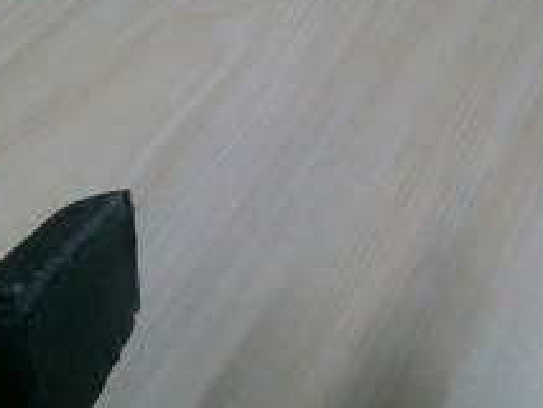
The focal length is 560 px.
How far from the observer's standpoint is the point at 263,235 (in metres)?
0.15

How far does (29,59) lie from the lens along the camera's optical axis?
0.18 metres

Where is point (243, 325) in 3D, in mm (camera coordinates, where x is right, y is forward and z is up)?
(-7, 140, -30)

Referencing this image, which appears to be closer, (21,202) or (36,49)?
(21,202)

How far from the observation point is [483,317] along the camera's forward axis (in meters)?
0.14

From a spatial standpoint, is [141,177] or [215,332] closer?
[215,332]

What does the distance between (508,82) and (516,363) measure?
0.09m

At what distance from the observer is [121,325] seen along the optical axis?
8.9 centimetres

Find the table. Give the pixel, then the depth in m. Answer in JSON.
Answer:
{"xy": [299, 110], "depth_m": 0.172}

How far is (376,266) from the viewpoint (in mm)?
147

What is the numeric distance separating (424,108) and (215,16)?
3.13 inches

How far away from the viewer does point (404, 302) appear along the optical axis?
14.2 cm

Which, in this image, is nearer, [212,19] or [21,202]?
[21,202]

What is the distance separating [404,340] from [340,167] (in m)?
0.05

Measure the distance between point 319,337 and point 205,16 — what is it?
0.389 ft

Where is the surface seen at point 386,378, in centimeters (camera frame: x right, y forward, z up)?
(2.8, 13.3, -4.2)

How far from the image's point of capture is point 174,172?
0.532ft

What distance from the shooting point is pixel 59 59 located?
18.4 centimetres
